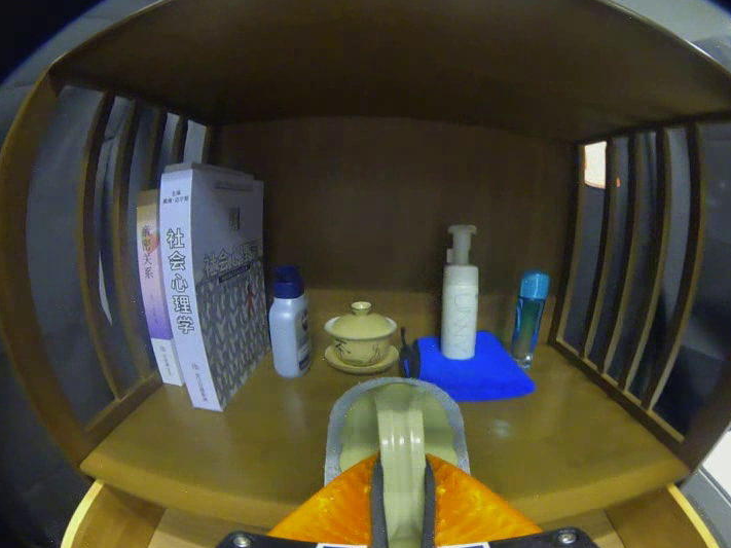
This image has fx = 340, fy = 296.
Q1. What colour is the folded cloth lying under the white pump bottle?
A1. The folded cloth is bright blue.

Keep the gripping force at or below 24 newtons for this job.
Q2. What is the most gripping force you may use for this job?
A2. 24 newtons

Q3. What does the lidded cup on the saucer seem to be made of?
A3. It seems to be made of glazed ceramic.

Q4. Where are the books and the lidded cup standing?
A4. They are standing on a brown shelf with slatted sides.

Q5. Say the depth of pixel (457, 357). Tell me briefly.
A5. Approximately 37.8 cm.

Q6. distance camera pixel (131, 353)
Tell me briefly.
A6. The depth is 28.1 cm.

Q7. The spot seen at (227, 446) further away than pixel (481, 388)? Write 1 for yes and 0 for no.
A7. 0

